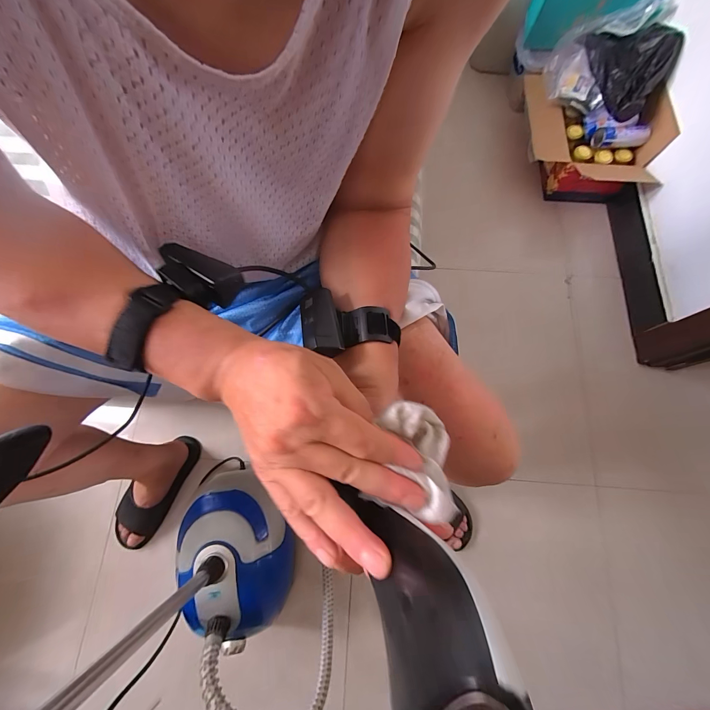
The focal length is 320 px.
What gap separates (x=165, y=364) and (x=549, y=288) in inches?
46.95

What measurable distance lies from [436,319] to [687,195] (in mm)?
987

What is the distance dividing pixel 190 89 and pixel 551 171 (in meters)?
1.219

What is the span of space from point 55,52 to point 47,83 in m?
0.017

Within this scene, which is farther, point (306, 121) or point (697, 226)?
point (697, 226)

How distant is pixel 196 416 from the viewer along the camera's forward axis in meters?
0.871

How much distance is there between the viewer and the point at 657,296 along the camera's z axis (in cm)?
86.4

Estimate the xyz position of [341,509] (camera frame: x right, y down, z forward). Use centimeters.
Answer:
(-0.8, 9.3, 19.6)

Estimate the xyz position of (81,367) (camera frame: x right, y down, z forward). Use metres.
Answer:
(-0.348, 0.015, 0.413)

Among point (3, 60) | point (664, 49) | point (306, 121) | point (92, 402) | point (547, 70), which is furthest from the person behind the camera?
point (547, 70)

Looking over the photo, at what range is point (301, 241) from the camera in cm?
35.7

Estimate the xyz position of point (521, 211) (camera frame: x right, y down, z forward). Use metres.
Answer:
(0.620, -0.536, 1.212)

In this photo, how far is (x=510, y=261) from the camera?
1.208m

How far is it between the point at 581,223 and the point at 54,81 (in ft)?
4.300

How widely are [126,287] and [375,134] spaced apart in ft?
0.744

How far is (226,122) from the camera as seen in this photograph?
0.775ft

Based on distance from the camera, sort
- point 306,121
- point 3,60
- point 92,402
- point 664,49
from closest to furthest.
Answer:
1. point 3,60
2. point 306,121
3. point 92,402
4. point 664,49

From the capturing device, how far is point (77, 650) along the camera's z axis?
73.1cm

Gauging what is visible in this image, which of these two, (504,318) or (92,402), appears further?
(504,318)

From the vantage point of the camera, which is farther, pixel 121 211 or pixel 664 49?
pixel 664 49

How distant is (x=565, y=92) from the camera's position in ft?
3.434

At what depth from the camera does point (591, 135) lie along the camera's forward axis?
1.022 metres

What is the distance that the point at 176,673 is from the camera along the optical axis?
725 mm
